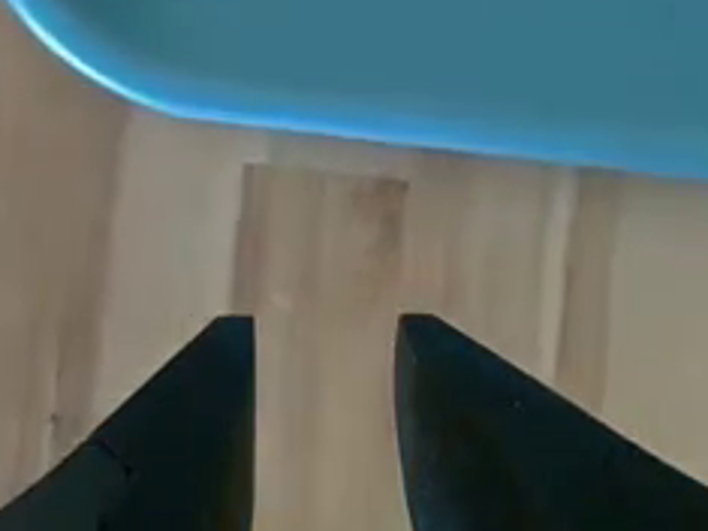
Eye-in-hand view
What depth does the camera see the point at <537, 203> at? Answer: 0.265 m
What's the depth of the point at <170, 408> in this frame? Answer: 0.080 m
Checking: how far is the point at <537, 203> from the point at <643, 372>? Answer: 0.054 m
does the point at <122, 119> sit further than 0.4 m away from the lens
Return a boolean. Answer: false
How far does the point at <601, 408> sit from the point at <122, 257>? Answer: 0.133 m
